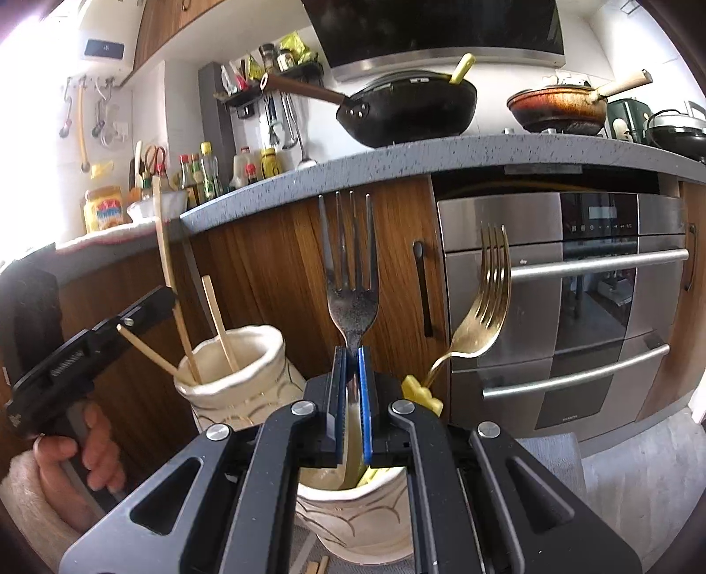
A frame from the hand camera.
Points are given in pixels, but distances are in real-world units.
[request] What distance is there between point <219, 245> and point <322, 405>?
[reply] My estimate is 46.8 centimeters.
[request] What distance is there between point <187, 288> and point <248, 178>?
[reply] My estimate is 52.8 centimeters.
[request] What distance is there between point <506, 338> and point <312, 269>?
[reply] My estimate is 34.3 centimeters.
